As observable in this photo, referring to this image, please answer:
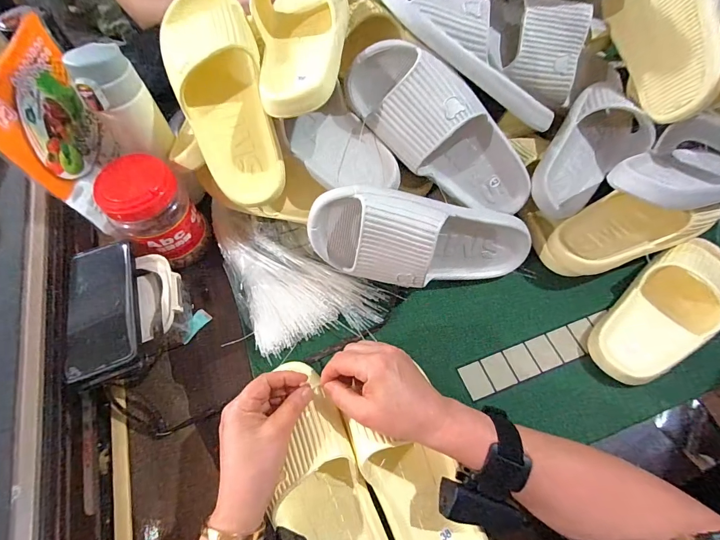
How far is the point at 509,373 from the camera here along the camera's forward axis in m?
0.431

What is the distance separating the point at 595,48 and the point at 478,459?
0.650m

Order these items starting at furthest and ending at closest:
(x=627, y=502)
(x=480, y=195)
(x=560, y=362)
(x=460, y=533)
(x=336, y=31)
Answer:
(x=480, y=195)
(x=560, y=362)
(x=336, y=31)
(x=460, y=533)
(x=627, y=502)

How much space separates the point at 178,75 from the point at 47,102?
0.157 meters

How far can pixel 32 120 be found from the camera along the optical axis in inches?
14.35

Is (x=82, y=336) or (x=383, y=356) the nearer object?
(x=383, y=356)

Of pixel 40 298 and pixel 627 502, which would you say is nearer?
pixel 627 502

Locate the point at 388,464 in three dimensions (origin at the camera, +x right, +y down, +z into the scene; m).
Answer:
(0.029, 0.203, 0.373)

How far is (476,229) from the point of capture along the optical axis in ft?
1.434

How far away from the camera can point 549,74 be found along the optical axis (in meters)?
0.481

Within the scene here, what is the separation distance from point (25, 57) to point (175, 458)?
46.2 centimetres

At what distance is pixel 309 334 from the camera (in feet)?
1.441

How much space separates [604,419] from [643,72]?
442 mm

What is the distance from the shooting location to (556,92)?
19.94 inches

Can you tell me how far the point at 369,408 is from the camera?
323 mm

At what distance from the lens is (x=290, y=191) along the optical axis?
18.94 inches

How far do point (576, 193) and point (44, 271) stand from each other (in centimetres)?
66.3

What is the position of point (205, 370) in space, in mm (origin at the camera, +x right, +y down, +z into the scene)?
(-193, 125, 439)

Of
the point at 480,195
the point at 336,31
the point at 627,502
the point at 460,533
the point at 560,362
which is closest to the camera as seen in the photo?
the point at 627,502

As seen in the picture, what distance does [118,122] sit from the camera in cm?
39.6

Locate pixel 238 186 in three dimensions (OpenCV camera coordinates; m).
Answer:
(-0.141, -0.097, 0.409)

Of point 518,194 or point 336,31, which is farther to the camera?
point 518,194

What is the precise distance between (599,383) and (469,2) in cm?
45.6
